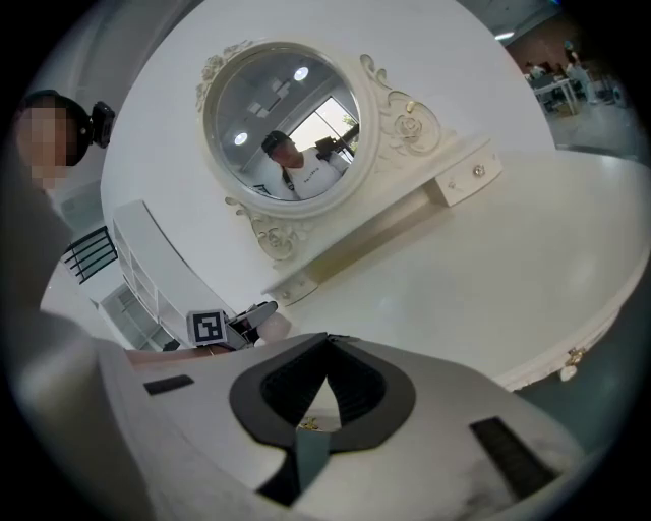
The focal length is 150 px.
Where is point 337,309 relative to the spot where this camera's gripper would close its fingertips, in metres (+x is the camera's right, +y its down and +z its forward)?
(0.029, 0.051, 0.195)

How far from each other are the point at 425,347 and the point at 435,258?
142 mm

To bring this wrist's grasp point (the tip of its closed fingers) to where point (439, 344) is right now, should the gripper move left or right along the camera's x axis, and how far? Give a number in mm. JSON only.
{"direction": "right", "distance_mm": 127}

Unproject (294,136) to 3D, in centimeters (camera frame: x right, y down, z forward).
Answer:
(-9.2, -35.2, 36.9)

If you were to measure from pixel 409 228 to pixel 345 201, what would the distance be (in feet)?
0.601

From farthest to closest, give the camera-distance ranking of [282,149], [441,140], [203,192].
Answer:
[203,192] → [282,149] → [441,140]

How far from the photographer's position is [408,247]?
286 millimetres

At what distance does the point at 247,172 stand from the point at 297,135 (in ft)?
0.676

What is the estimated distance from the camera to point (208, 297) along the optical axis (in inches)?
32.47

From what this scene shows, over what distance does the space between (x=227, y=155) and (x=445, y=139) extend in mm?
660

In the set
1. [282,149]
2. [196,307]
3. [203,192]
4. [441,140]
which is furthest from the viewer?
[196,307]

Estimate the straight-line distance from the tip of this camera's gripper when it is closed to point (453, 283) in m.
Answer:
0.184

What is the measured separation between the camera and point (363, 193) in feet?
1.272

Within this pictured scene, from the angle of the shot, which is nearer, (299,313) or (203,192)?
(299,313)

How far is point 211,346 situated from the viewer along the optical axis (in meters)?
0.222

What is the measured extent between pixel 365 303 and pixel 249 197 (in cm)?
45.7

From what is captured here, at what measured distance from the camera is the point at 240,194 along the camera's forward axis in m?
0.442

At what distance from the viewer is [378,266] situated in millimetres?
315

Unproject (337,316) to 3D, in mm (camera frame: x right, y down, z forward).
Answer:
(21, 113, 285)

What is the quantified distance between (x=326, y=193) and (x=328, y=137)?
159 millimetres

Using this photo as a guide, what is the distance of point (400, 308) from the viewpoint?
202mm

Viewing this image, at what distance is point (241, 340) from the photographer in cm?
25.9

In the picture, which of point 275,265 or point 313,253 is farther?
point 275,265

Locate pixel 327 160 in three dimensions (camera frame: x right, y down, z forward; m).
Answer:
(0.001, -0.275, 0.385)

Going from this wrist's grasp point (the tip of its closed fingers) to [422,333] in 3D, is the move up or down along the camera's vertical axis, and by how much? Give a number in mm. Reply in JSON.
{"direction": "down", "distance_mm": 35}

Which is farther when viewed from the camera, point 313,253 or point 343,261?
point 343,261

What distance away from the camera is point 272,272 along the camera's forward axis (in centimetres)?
62.6
